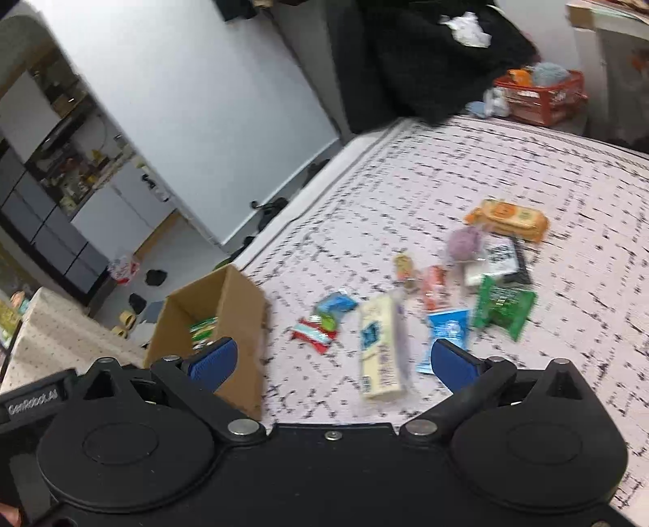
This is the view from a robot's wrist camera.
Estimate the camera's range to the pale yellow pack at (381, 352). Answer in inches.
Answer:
About 10.8 in
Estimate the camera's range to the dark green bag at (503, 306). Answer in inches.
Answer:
About 9.3 in
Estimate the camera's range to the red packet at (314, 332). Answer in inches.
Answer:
About 14.0 in
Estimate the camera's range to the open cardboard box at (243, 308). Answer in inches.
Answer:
About 14.7 in
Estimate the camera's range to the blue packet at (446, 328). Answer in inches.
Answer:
About 10.2 in
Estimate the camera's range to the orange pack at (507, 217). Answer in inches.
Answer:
About 11.7 in
